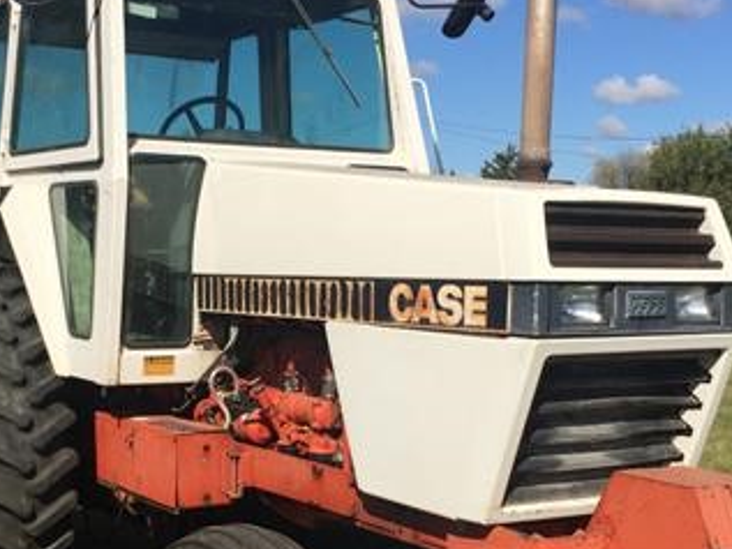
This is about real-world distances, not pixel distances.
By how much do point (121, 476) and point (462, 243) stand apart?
1.84 metres

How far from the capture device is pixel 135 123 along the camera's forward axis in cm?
467

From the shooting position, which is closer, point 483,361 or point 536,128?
point 483,361

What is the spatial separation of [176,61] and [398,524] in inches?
76.1

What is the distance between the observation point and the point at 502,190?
11.3 feet

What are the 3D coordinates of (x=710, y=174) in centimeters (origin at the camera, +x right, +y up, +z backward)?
(1839, 530, -7484)

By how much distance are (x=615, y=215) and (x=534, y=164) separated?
0.51 m

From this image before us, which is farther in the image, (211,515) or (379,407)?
(211,515)

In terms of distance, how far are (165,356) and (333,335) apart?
88cm

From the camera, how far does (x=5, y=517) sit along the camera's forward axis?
458cm

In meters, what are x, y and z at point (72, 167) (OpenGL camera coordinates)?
(-1.04, 0.38, -4.77)

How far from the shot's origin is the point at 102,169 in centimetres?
450

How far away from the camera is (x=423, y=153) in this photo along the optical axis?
519 centimetres

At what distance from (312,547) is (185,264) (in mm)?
2130

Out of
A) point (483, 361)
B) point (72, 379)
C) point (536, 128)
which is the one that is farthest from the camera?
point (72, 379)

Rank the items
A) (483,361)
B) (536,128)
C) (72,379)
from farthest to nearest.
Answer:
(72,379) → (536,128) → (483,361)

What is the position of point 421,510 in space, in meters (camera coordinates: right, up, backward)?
(0.15, -0.64, -3.65)

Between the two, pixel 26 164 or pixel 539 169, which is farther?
pixel 26 164

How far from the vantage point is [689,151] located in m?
77.9

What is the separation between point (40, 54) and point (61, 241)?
31.4 inches

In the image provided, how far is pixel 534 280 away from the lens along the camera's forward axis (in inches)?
131

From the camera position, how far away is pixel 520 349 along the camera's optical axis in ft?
10.9

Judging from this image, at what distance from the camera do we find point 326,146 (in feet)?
16.6
